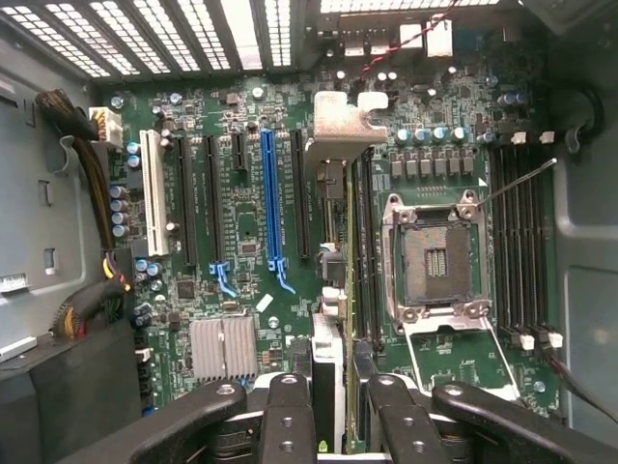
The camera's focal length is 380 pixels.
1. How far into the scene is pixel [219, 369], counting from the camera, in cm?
26.8 cm
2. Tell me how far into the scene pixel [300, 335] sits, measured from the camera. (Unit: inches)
10.8 in
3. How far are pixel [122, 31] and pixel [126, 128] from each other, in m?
0.081 m
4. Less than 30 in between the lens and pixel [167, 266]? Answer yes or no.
yes
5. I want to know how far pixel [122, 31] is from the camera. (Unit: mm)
202 mm
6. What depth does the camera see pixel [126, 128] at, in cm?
27.0 cm
